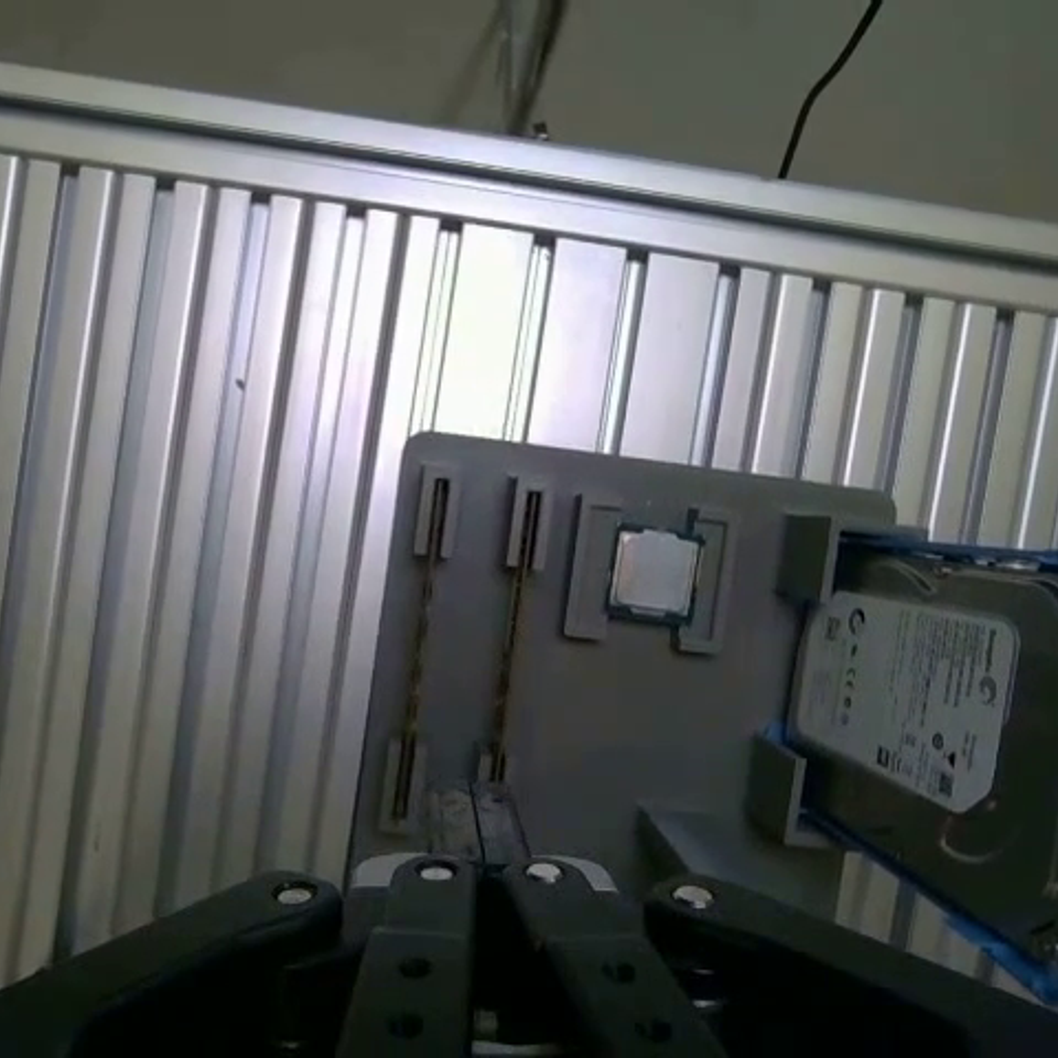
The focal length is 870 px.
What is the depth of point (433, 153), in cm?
35.7
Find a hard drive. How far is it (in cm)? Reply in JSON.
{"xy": [946, 717], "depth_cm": 26.2}
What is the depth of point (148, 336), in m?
0.36
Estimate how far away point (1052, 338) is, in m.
0.36
